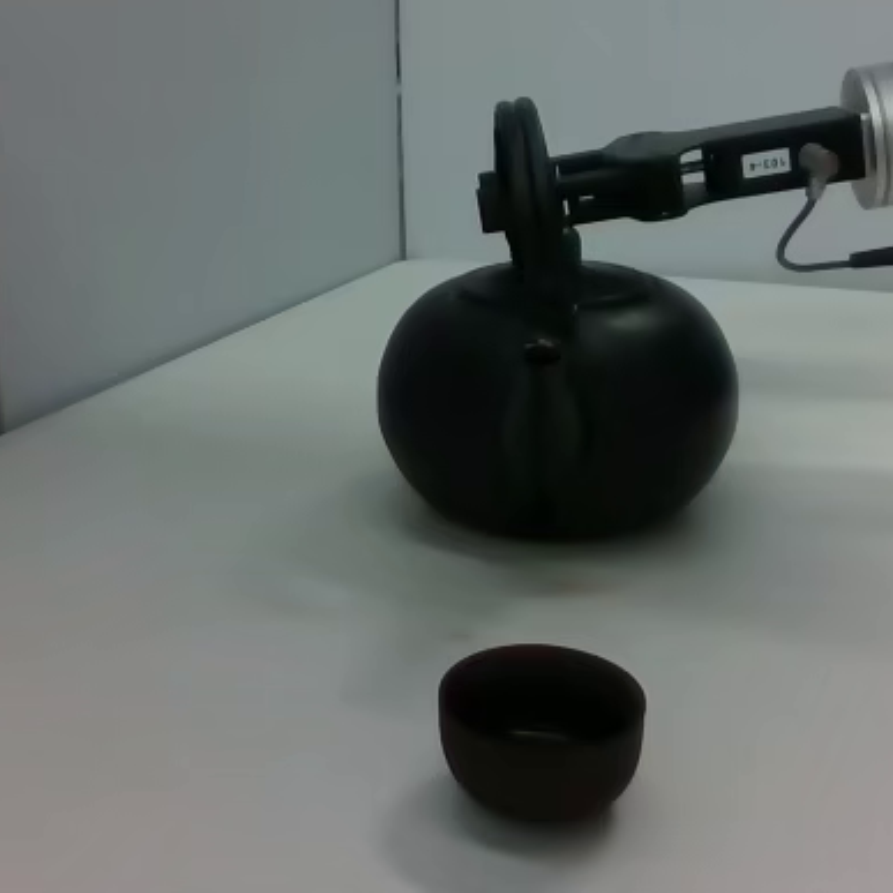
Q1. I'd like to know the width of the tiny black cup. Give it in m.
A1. My estimate is 0.048 metres.

